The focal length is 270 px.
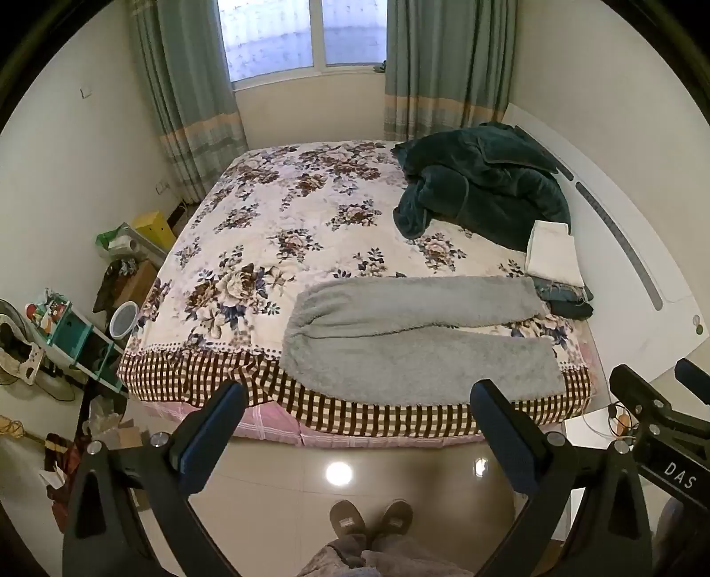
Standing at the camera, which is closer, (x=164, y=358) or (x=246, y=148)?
(x=164, y=358)

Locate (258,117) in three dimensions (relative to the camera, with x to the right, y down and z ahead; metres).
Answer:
(-0.786, -1.426, 1.683)

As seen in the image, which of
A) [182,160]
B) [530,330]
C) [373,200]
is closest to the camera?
[530,330]

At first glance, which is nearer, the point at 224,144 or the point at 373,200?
the point at 373,200

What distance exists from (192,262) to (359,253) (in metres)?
0.738

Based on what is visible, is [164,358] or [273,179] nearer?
[164,358]

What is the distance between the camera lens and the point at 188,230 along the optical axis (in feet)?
3.919

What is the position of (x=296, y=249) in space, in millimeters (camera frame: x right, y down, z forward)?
(-244, -195, 1041)

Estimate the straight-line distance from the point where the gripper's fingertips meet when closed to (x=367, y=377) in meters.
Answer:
0.623

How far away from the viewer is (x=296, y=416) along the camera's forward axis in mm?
668

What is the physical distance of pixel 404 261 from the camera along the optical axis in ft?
3.301

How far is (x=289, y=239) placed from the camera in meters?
1.076

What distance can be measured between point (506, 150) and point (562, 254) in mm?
511

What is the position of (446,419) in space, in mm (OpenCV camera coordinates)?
(240, 328, 661)

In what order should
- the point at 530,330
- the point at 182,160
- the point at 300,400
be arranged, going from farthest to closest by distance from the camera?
1. the point at 182,160
2. the point at 530,330
3. the point at 300,400

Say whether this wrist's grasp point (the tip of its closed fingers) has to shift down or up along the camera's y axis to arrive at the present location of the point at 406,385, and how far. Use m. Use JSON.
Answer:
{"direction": "down", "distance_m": 0.201}

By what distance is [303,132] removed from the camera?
1801 mm

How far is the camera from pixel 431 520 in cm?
80.2

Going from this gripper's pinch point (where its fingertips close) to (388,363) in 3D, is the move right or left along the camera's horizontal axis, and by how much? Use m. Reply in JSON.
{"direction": "right", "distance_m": 0.087}

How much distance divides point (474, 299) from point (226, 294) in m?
0.884

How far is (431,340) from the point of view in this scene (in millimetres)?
795

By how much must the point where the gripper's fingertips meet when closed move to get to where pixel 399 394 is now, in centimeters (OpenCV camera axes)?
(11.1, 22.1, 56.4)

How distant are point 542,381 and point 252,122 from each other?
242.7 cm

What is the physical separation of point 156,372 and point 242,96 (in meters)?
1.994

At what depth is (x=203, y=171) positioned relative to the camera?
1.895 metres

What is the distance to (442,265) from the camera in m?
0.986

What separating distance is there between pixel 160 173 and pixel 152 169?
0.401 ft
